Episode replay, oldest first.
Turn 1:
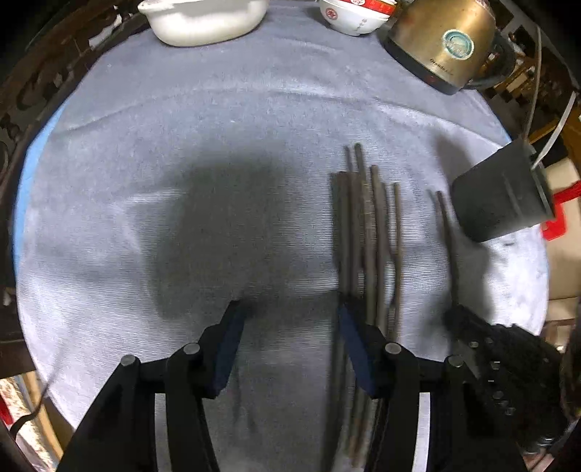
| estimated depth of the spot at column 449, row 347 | 14.6 centimetres. |
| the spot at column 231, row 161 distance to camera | 14.6 centimetres. |
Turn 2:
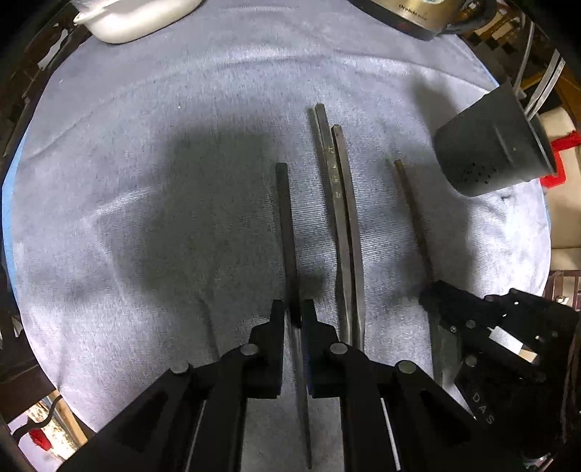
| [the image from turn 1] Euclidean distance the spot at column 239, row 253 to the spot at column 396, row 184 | 13.2 centimetres. |
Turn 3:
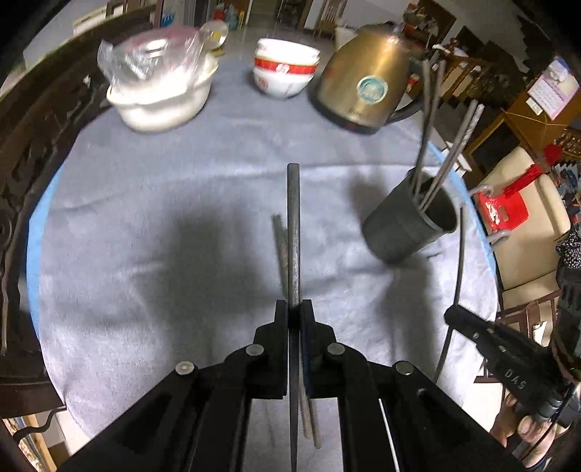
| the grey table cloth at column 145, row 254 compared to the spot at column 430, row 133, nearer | The spot at column 430, row 133. |
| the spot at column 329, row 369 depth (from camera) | 7.4 centimetres. |
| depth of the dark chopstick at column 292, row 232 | 11.6 centimetres. |
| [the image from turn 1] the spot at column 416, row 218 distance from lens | 16.2 centimetres. |
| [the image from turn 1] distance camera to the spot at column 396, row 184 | 16.1 centimetres. |
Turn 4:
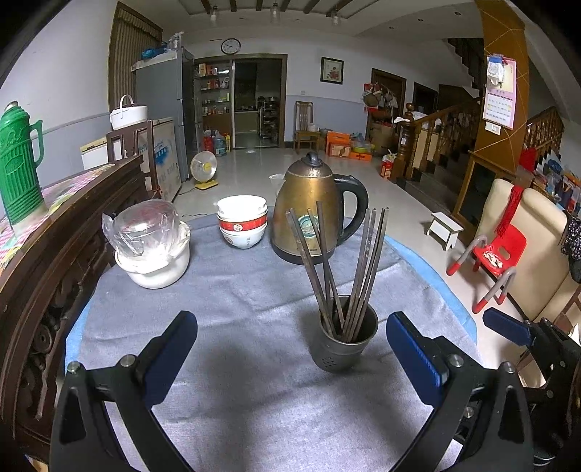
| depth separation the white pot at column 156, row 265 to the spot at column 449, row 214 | 153.9 centimetres. |
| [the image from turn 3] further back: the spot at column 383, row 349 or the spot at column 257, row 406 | The spot at column 383, row 349. |
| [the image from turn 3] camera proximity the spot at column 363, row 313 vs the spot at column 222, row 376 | The spot at column 222, row 376. |
